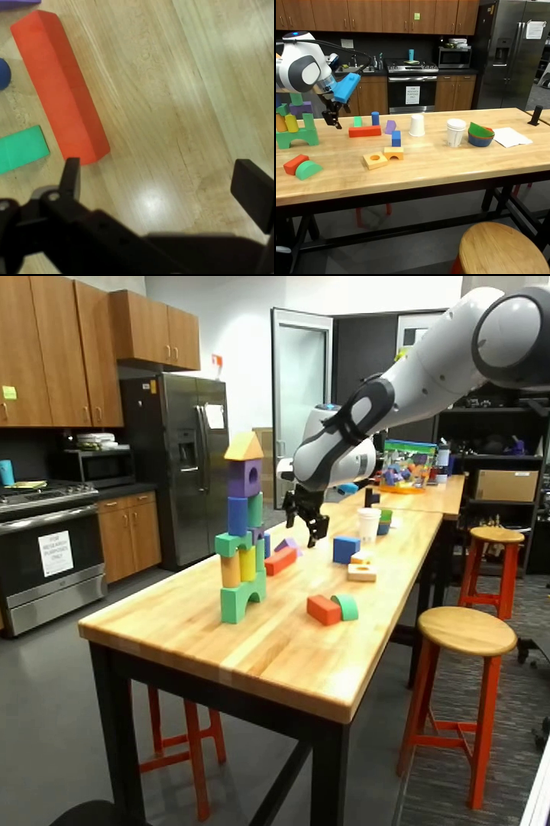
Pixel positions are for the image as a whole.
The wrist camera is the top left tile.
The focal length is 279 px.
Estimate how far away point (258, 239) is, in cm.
26.6
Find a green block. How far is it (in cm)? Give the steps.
Position in the image: (12, 151)
Endpoints: (6, 135), (18, 167)
Size in pixels = sqrt((18 - 6)^2 + (167 - 135)^2) = 34 px
Actual size ≈ 3.8 cm
Distance = focal length * actual size / size in pixels = 279 * 3.8 / 34 = 31.2 cm
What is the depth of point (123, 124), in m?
0.288
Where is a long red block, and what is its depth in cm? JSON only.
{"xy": [60, 87], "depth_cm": 26.1}
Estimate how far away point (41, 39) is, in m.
0.254
